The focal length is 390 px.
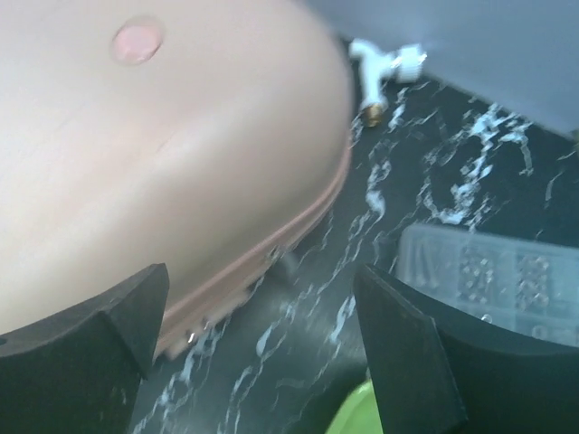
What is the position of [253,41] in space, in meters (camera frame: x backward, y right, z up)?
(-0.217, -0.020, 0.098)

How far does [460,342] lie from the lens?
0.073m

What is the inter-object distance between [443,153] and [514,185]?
81mm

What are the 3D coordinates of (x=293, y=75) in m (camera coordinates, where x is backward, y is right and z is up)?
(-0.216, 0.002, 0.078)

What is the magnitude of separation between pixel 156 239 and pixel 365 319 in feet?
0.359

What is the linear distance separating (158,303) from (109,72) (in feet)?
0.452

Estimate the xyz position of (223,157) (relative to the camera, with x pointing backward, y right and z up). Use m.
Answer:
(-0.197, -0.033, 0.030)

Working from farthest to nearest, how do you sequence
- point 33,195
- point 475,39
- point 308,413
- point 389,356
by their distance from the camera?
point 475,39 > point 308,413 > point 33,195 > point 389,356

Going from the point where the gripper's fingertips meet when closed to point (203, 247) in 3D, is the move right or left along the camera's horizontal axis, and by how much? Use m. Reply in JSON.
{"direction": "left", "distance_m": 0.033}

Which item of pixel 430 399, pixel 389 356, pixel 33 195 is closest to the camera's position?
pixel 430 399

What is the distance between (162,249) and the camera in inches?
7.50

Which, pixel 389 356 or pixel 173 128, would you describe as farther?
pixel 173 128

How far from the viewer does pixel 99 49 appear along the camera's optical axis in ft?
0.686

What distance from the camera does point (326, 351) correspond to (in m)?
0.386

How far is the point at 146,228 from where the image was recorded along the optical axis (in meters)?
0.186

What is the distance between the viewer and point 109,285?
182mm

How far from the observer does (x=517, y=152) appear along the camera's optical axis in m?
0.449

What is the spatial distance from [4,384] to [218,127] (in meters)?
0.160

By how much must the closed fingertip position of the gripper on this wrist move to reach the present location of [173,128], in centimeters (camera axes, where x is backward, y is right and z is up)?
(-4.6, -4.7, 6.5)

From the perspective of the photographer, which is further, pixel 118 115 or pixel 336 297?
pixel 336 297

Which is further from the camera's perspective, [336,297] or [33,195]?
[336,297]

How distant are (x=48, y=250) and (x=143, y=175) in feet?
0.183

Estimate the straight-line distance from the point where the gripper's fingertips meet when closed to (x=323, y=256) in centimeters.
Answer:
26.9

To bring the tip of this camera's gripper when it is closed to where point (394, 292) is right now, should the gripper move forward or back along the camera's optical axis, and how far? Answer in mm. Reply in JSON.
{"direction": "back", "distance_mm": 39}

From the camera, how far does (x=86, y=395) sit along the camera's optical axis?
79 mm

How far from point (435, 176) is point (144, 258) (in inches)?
13.71

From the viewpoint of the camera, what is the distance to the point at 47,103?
0.198 metres
